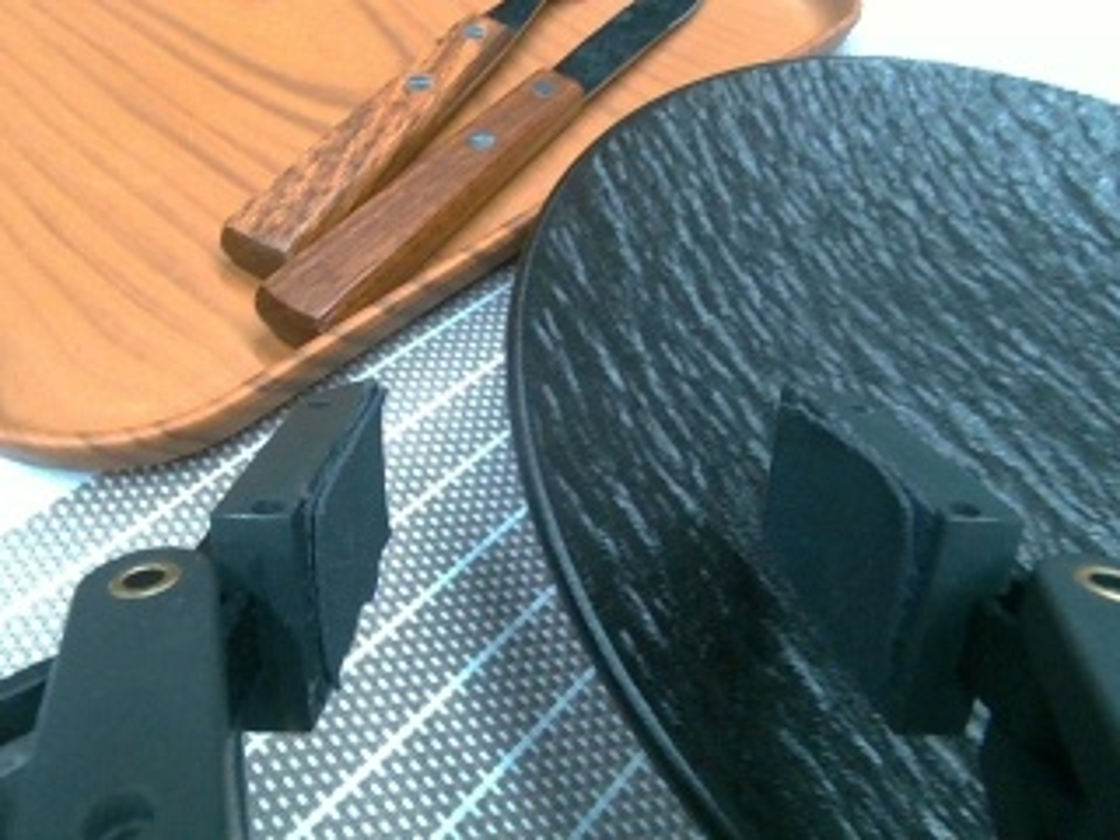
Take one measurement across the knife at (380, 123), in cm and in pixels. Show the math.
Physical span ~ 1.5 cm
Edges: (364, 105), (408, 156)
Span in pixels = sqrt((408 - 364)**2 + (156 - 105)**2) = 67 px
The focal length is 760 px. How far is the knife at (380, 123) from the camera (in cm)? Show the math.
Depth = focal length * physical span / span in pixels = 760 * 1.5 / 67 = 17.0 cm
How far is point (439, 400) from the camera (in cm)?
13.7
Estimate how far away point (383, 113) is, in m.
0.16
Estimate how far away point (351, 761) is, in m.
0.10
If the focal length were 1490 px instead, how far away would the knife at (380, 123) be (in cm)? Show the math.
Depth = focal length * physical span / span in pixels = 1490 * 1.5 / 67 = 33.4 cm
